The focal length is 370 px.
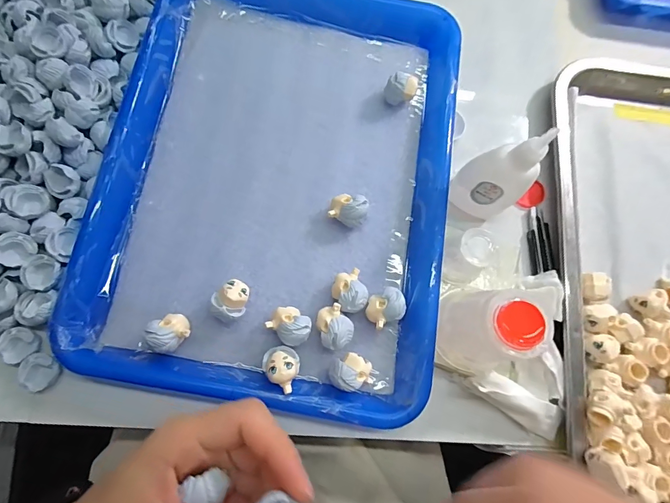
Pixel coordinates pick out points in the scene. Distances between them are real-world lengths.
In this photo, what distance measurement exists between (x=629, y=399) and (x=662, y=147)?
221 millimetres

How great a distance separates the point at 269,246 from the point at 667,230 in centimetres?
32.2

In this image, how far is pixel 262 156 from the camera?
293 millimetres

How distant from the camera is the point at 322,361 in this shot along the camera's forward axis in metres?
0.262

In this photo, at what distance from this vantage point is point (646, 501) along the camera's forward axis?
0.247 m

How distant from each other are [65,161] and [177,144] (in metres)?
0.083

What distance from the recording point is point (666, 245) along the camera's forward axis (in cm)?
32.2

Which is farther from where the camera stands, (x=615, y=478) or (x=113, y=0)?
(x=113, y=0)

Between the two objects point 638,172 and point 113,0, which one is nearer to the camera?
point 113,0

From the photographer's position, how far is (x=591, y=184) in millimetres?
329

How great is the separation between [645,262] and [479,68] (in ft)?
0.701

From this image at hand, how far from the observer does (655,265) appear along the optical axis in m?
0.316

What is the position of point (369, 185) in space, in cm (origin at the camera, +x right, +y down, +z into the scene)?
(2.6, -5.3, 29.7)

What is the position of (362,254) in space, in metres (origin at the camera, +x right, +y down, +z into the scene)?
(0.019, 0.003, 0.285)

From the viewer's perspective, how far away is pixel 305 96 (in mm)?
307

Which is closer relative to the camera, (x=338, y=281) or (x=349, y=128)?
(x=338, y=281)

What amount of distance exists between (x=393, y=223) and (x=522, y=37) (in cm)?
23.4

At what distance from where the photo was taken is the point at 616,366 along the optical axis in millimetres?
282

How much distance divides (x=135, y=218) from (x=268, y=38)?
19.1 cm

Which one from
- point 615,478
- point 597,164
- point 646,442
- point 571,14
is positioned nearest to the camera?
point 615,478

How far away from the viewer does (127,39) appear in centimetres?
29.3

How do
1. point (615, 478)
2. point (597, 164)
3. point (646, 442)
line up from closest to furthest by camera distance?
point (615, 478) < point (646, 442) < point (597, 164)

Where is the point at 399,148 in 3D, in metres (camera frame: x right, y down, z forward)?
(0.051, -0.084, 0.308)
